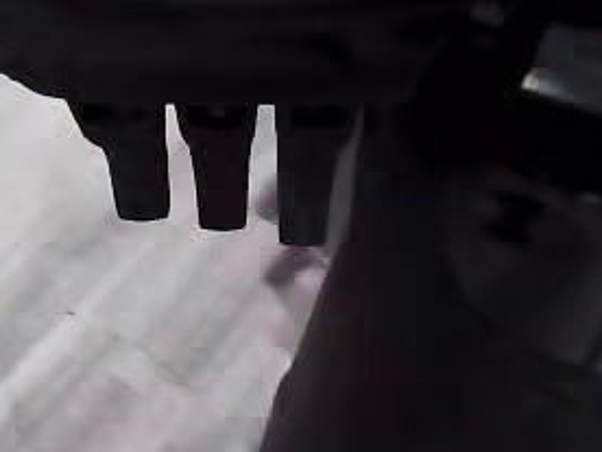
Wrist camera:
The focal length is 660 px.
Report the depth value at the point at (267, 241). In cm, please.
66.6 cm.
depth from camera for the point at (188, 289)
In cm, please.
63.1 cm.
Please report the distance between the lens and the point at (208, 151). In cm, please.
14.5 cm.
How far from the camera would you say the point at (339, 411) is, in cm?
6.8 cm.
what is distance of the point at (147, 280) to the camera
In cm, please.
62.3 cm.
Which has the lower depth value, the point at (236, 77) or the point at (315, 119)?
The point at (236, 77).
